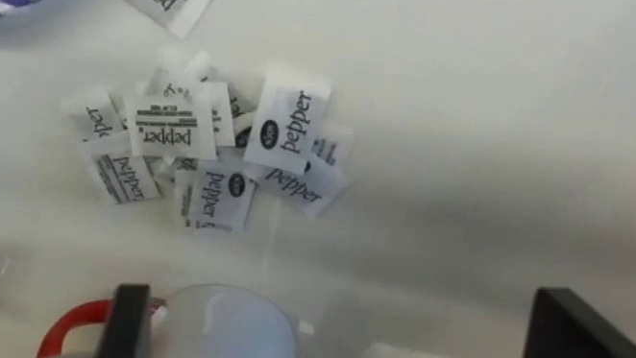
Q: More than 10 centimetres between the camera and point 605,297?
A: yes
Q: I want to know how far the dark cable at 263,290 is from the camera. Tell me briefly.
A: This photo doesn't show any dark cable.
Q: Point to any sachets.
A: 174,128
